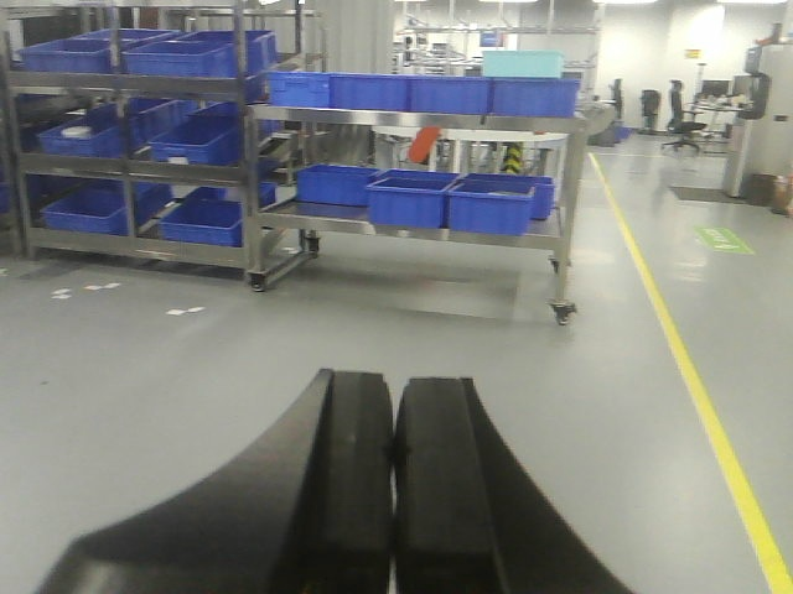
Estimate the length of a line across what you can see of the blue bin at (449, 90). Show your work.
Physical size ≈ 14.2 cm
Edges: (449, 111), (450, 77)
Apparent size = √((450 − 449)² + (111 − 77)²) = 34 px
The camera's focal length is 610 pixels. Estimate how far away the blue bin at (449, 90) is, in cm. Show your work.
Depth = focal length × physical size / apparent size = 610 × 14.2 / 34 = 254.8 cm
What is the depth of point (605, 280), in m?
3.14
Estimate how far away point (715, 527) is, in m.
1.51
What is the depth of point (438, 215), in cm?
233.8
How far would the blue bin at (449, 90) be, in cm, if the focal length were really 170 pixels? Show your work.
Depth = focal length × physical size / apparent size = 170 × 14.2 / 34 = 71.0 cm
